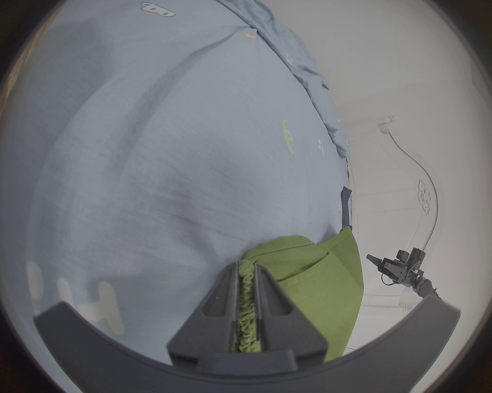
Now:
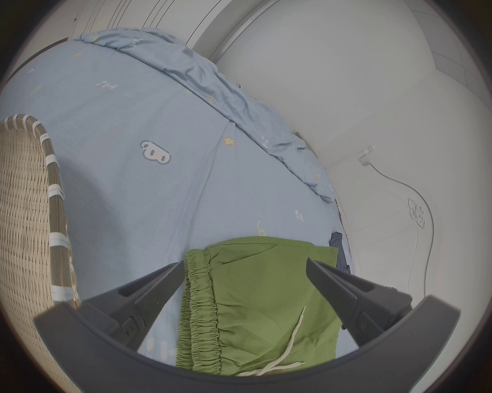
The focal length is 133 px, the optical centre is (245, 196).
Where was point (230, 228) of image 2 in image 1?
[248, 102]
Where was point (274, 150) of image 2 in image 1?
[298, 71]
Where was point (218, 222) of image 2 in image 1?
[231, 86]
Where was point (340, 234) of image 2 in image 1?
[350, 191]
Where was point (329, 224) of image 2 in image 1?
[341, 177]
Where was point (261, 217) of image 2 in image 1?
[286, 118]
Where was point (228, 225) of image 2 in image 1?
[246, 98]
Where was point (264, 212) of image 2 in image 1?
[289, 115]
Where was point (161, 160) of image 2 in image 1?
[163, 14]
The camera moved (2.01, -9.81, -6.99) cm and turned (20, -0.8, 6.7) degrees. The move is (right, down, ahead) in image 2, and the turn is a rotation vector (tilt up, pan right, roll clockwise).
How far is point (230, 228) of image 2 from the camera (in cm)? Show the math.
Same point in image 1: (248, 102)
Lens distortion: too large to triangulate
Estimated depth ≈ 20.8 cm
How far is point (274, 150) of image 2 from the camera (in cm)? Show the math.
Same point in image 1: (298, 71)
Lens distortion: too large to triangulate
Estimated depth ≈ 46.8 cm
